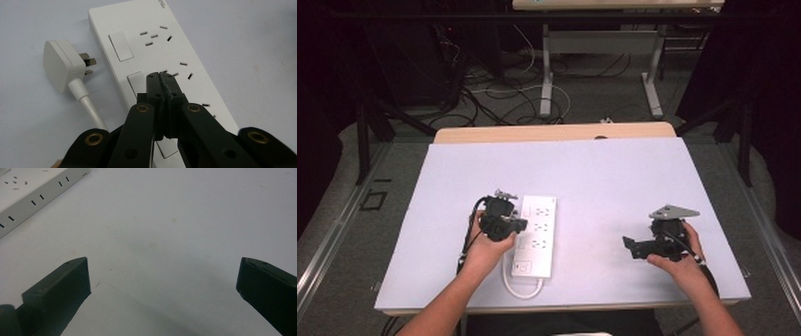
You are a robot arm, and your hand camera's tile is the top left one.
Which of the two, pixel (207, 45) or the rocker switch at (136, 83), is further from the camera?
pixel (207, 45)
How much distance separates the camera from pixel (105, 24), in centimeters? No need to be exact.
about 14 cm
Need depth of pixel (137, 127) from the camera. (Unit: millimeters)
about 61 mm
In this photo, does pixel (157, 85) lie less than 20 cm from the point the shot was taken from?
yep
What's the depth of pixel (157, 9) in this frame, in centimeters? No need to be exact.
about 16 cm
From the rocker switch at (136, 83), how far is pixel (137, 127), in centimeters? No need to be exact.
about 7 cm
